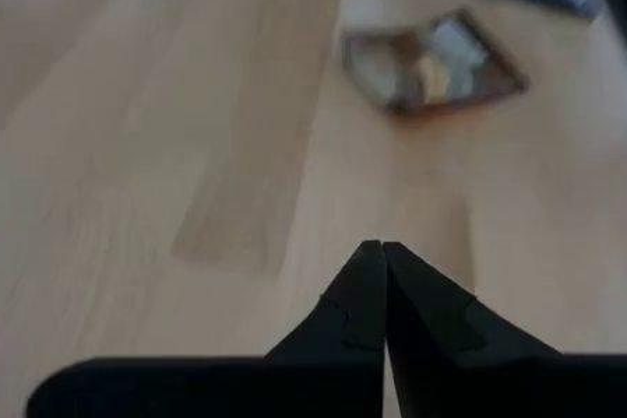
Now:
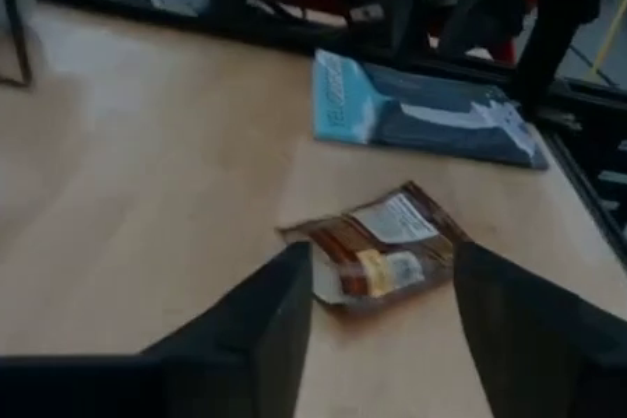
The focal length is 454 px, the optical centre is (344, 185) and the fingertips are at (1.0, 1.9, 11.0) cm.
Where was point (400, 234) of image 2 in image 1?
[452, 55]
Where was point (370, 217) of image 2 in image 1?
[425, 35]
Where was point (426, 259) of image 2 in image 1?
[476, 78]
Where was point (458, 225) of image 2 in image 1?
[506, 56]
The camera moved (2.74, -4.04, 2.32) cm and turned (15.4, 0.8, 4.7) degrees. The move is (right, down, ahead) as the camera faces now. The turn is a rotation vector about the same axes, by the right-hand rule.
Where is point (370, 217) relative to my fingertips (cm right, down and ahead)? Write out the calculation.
Match in image 1: (425, 35)
Lens distortion: small
Corrected for the turn = (425, 35) rotated by (-15.4, -0.8, -4.7) degrees = (407, 157)
Disparity in y = 157 − 217 = -60 px
Pixels from centre = 157 − 185 = -28 px
Depth = (focal length × move down − pixels from centre × move ahead) / disparity = (454 × (-4.04) − (-28) × 2.32) / (-60) = (-1834.16 − (-64.96)) / (-60) = -1769.2 / (-60) = 29.5 cm
Right of the camera = (x − centre x) × depth / focal length = (370 − 344) × 29.5 / 454 = 1.7 cm
Down from the camera = (y − centre y) × depth / focal length = (217 − 185) × 29.5 / 454 = 2.1 cm
Offset = (right, down, depth) − fingertips = (1.7, 2.1, 29.5) − (1.0, 1.9, 11.0) = (0.7, 0.2, 18.5) cm
Would the fingertips close on that exact spot? no
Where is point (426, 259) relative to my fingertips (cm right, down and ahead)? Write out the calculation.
Match in image 1: (476, 78)
Lens distortion: small
Corrected for the turn = (476, 78) rotated by (-15.4, -0.8, -4.7) degrees = (461, 192)
Disparity in y = 192 − 259 = -67 px
Pixels from centre = 192 − 185 = 7 px
Depth = (focal length × move down − pixels from centre × move ahead) / disparity = (454 × (-4.04) − 7 × 2.32) / (-67) = (-1834.16 − 16.24) / (-67) = -1850.4 / (-67) = 27.6 cm
Right of the camera = (x − centre x) × depth / focal length = (426 − 344) × 27.6 / 454 = 5.0 cm
Down from the camera = (y − centre y) × depth / focal length = (259 − 185) × 27.6 / 454 = 4.5 cm
Offset = (right, down, depth) − fingertips = (5.0, 4.5, 27.6) − (1.0, 1.9, 11.0) = (4.0, 2.6, 16.6) cm
Would the fingertips close on that exact spot? no
